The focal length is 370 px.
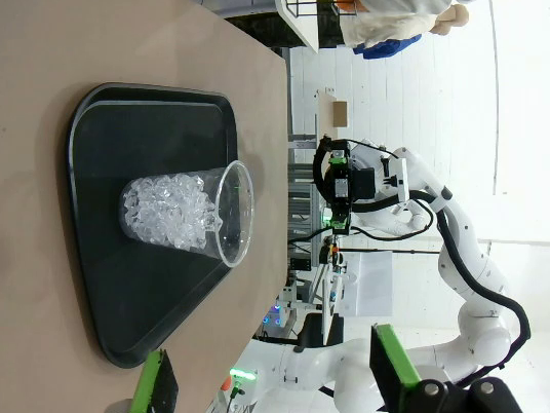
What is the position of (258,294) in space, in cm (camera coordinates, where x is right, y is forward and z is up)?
(-3.5, 74.6, -18.0)

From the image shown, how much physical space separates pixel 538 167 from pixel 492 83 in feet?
2.950

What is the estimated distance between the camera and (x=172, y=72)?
1.276 ft

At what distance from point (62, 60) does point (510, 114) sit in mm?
3630

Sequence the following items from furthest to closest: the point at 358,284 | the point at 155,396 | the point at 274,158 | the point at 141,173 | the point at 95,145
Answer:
the point at 358,284, the point at 274,158, the point at 141,173, the point at 95,145, the point at 155,396

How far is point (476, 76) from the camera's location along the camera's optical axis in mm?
2962

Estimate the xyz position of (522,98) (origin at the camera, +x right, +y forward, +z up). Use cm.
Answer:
(229.0, 281.0, 106.2)

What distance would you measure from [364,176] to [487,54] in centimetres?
319.3

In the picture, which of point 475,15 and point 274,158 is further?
point 475,15

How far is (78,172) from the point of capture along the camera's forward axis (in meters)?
0.267

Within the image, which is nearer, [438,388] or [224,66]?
[438,388]

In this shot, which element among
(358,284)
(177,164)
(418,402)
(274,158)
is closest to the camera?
(418,402)

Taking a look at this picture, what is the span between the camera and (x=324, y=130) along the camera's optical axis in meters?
2.196

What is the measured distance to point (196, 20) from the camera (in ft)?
1.384

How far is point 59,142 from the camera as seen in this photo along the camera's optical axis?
244mm

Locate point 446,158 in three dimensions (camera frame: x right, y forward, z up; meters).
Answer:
(1.617, 3.231, 0.476)

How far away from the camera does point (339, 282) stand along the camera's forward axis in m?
2.334

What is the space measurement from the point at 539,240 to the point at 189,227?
3.806 m

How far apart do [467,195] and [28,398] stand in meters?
3.621

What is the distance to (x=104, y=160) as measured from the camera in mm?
295

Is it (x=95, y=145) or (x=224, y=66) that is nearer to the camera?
(x=95, y=145)

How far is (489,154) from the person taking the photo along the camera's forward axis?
10.028 ft

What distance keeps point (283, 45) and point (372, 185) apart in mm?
1883
